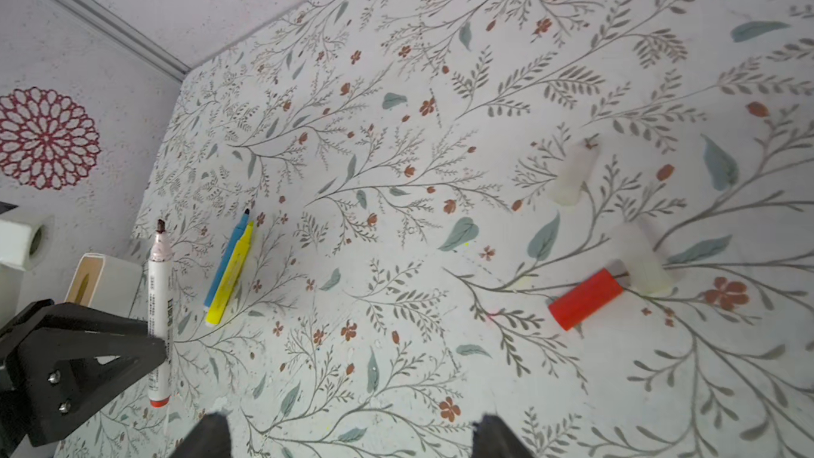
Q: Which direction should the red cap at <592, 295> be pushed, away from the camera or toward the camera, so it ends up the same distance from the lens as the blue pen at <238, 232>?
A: away from the camera
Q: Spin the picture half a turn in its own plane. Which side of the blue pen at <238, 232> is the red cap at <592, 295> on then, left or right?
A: left
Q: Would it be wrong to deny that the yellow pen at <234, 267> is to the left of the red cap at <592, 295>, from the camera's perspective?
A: yes
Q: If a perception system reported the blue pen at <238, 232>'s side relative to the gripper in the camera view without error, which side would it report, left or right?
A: left
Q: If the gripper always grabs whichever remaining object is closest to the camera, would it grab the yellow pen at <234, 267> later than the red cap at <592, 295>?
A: yes
